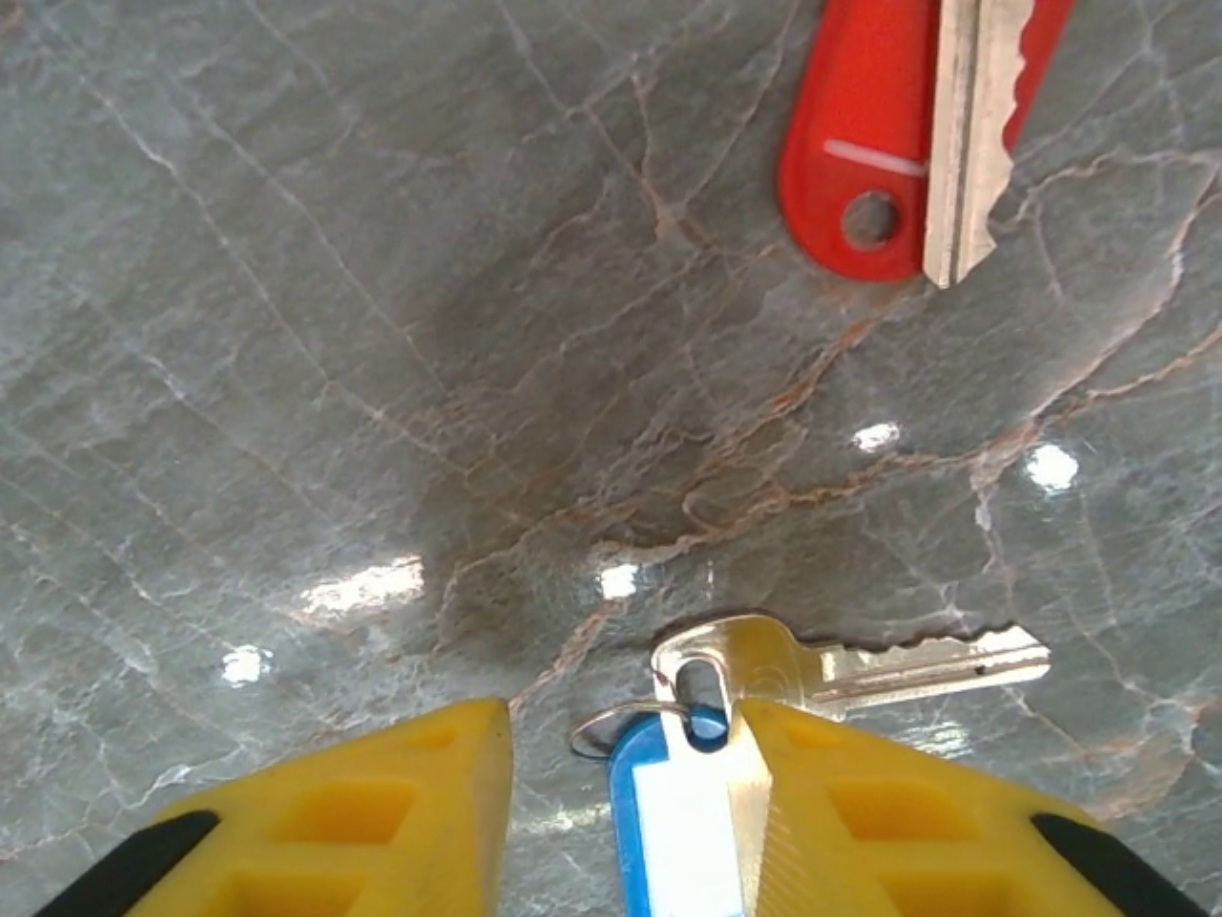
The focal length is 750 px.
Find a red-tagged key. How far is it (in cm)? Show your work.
Pixel: (854, 153)
Edges: (790, 133), (931, 142)
Size in pixels = √((931 - 790)² + (142 - 133)²) = 141 px
Real size ≈ 1.4 cm
Distance = focal length × real size / size in pixels = 750 × 1.4 / 141 = 7.4 cm
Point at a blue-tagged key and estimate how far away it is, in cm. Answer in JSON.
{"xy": [669, 797], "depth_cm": 10.9}
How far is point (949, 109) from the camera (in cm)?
7.1
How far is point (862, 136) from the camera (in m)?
0.07
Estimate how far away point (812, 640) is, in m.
0.10
